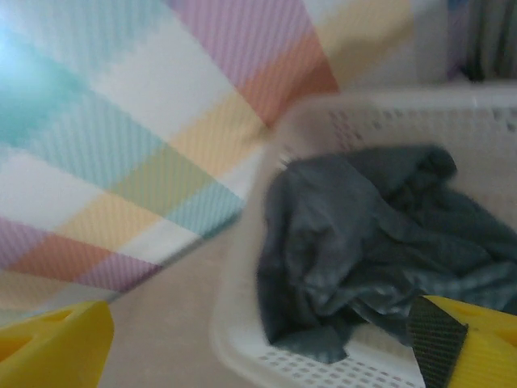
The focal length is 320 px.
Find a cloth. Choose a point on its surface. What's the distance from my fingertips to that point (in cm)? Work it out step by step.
Where the fingertips would meet: at (259, 314), depth ≈ 9.3 cm
Cloth: at (370, 232), depth ≈ 27.8 cm
Forward = object depth − fingertip depth = 27.8 − 9.3 = 18.5 cm
Right of the fingertips ≈ 10.0 cm
Down from the fingertips ≈ -0.2 cm
Distance = √(forward² + right² + down²) = √(18.5² + 10.0² + (-0.2)²) = 21.0 cm
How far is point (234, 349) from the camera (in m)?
0.26
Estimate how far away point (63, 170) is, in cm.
30.0
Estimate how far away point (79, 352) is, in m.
0.08
